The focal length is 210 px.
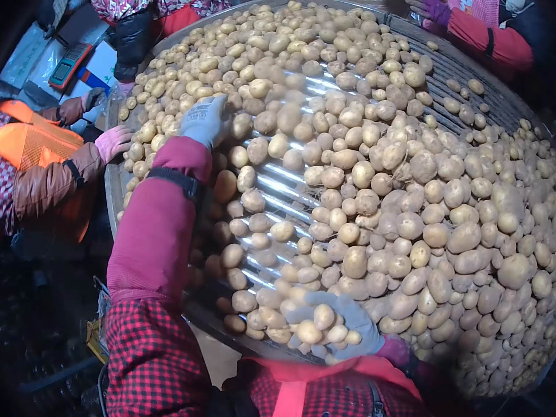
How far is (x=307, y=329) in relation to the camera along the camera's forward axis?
246mm

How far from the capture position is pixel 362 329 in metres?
0.249

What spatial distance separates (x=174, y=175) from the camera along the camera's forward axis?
0.888 ft

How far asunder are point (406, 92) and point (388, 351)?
522 millimetres

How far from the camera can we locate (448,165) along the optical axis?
0.258 m

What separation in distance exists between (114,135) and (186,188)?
38.1cm

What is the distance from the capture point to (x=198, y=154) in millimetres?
286

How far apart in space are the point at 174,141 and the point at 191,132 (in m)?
0.053

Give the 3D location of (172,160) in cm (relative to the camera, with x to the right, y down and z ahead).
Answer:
(-14.9, -6.7, 26.9)

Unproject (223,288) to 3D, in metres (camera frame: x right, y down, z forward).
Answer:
(-0.115, 0.164, 0.410)

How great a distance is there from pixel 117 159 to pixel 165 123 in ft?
0.707

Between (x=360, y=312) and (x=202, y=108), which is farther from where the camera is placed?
(x=202, y=108)

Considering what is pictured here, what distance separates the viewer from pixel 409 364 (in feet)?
0.703

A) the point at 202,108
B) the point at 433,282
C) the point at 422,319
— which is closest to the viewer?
the point at 433,282

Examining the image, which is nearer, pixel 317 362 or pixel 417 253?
pixel 417 253

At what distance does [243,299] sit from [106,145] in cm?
52.5

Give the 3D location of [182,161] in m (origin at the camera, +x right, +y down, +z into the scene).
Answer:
(-0.133, -0.064, 0.272)

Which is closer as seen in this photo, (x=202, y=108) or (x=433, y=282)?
(x=433, y=282)

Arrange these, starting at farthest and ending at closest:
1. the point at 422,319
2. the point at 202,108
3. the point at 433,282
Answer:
the point at 202,108 → the point at 422,319 → the point at 433,282

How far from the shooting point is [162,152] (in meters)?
0.278

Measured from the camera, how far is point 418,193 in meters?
0.277

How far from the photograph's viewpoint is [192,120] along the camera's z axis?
0.330 m

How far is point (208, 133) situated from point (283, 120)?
144 millimetres
